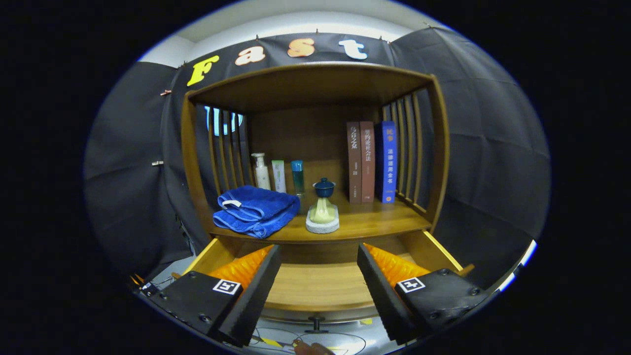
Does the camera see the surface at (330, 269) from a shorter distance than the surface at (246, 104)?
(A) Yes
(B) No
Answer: A
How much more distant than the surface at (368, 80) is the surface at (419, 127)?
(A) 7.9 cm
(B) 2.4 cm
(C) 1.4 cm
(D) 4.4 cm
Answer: D
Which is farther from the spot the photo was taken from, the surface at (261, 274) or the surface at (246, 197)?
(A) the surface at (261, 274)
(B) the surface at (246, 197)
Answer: B
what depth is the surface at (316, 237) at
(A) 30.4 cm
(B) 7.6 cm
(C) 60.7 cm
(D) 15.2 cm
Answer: A
